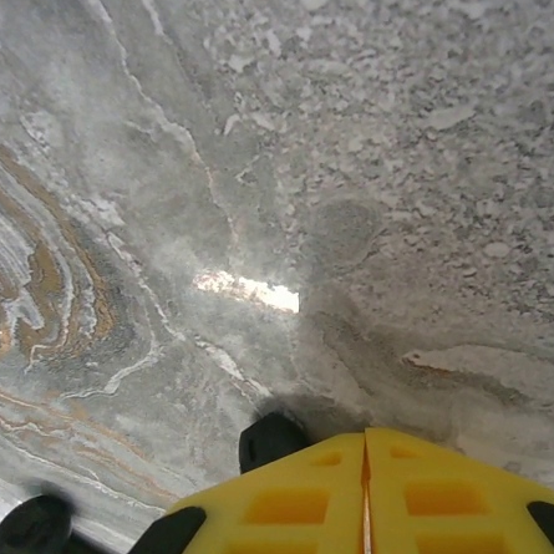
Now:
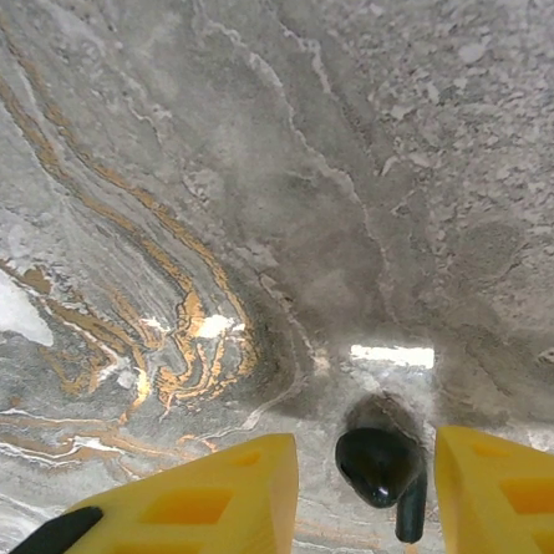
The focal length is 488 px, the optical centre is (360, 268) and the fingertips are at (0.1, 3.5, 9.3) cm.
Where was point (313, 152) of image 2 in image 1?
[149, 102]
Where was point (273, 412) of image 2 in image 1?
[132, 379]
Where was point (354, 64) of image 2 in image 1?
[186, 1]
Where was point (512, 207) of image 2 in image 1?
[367, 185]
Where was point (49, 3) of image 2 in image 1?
out of view
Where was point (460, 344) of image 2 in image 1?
[316, 333]
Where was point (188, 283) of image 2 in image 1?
[37, 233]
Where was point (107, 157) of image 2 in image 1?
out of view
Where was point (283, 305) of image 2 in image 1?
[133, 268]
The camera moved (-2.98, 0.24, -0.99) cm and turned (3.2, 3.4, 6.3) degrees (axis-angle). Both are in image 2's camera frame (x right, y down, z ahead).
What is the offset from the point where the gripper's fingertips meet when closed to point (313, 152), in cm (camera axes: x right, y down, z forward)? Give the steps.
Match in image 1: (149, 102)
Lens distortion: small
Without the rotation = (149, 102) rotated by (-3.2, -3.4, -6.3) degrees = (102, 153)
Disparity in x = 102 - 313 = -211 px
Pixels from centre = 102 - 360 = -258 px
Depth = (focal length * move right - pixels from centre * move ahead) / disparity = (488 * (-2.98) - (-258) * (-0.99)) / (-211) = (-1454.24 - 255.42) / (-211) = -1709.66 / (-211) = 8.1 cm
Right of the camera = (x - centre x) * depth / focal length = (313 - 360) * 8.1 / 488 = -0.8 cm
Down from the camera = (y - centre y) * depth / focal length = (152 - 268) * 8.1 / 488 = -1.9 cm
From the fingertips = (right, down, depth) - fingertips = (-0.8, -1.9, 8.1) - (0.1, 3.5, 9.3) = (-0.9, -5.4, -1.2) cm
Between the fingers? no
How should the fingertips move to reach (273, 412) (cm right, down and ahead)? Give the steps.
Match in image 1: (132, 379)
Lens distortion: small
Without the rotation = (132, 379) rotated by (-3.2, -3.4, -6.3) degrees = (108, 439)
Disparity in x = 108 - 273 = -165 px
Pixels from centre = 108 - 360 = -252 px
Depth = (focal length * move right - pixels from centre * move ahead) / disparity = (488 * (-2.98) - (-252) * (-0.99)) / (-165) = (-1454.24 - 249.48) / (-165) = -1703.72 / (-165) = 10.3 cm
Right of the camera = (x - centre x) * depth / focal length = (273 - 360) * 10.3 / 488 = -1.8 cm
Down from the camera = (y - centre y) * depth / focal length = (412 - 268) * 10.3 / 488 = 3.0 cm
From the fingertips = (right, down, depth) - fingertips = (-1.8, 3.0, 10.3) - (0.1, 3.5, 9.3) = (-1.9, -0.5, 1.0) cm
Between the fingers? maybe
